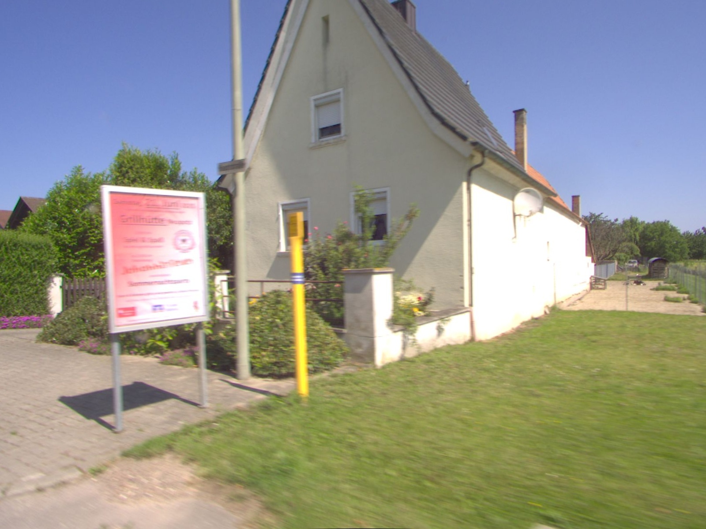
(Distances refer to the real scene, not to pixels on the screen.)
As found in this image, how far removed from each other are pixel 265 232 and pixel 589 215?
7923 cm

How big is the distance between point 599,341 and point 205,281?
363 inches

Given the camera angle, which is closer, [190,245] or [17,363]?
[190,245]

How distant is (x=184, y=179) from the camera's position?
17406mm

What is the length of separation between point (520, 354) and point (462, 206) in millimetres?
3437

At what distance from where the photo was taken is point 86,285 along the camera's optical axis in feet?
44.0

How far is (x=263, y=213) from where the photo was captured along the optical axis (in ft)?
44.0

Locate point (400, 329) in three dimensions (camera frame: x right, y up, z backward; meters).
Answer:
(0.76, -1.01, -6.90)

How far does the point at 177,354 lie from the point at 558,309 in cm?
1611

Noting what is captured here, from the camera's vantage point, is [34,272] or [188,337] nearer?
[188,337]

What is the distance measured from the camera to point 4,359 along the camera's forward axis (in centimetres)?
725

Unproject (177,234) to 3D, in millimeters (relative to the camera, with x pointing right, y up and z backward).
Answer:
(-1732, 285, -4323)

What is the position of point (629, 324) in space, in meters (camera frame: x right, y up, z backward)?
(8.38, -1.76, -12.93)

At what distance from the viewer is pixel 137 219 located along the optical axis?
4.02 m

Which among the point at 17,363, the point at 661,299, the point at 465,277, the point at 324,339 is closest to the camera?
the point at 324,339

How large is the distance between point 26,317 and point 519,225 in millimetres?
14545

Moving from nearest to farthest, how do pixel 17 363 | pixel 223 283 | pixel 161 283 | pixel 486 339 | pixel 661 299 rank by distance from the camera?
pixel 161 283, pixel 17 363, pixel 223 283, pixel 486 339, pixel 661 299

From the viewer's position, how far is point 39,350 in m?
7.89

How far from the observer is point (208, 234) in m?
4.63

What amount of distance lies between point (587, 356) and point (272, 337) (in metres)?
6.00

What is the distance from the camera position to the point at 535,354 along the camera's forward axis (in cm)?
817

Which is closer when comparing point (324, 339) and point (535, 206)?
point (324, 339)

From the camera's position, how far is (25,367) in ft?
21.5
